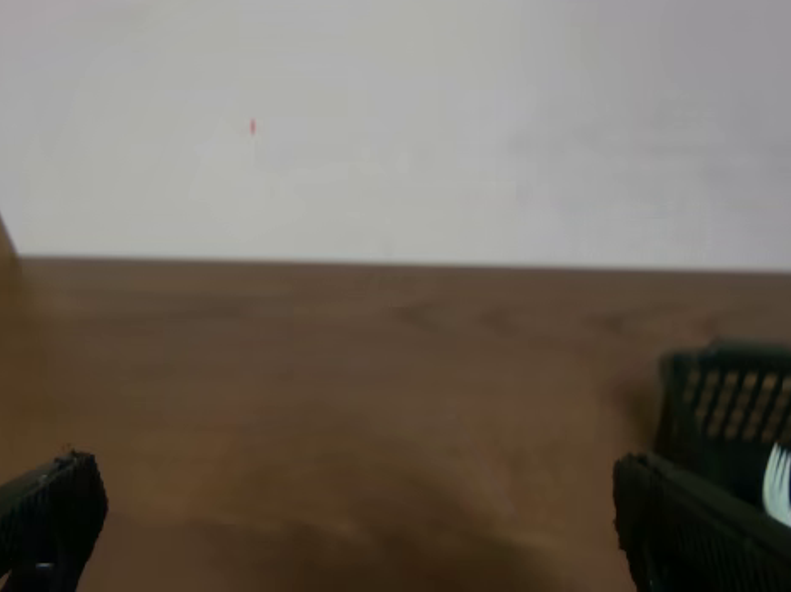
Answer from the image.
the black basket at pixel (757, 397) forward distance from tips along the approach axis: 0.237 m
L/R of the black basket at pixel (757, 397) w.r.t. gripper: Right
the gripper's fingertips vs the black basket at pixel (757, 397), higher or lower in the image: Lower
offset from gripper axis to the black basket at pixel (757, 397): Right 0.282 m / down 0.163 m
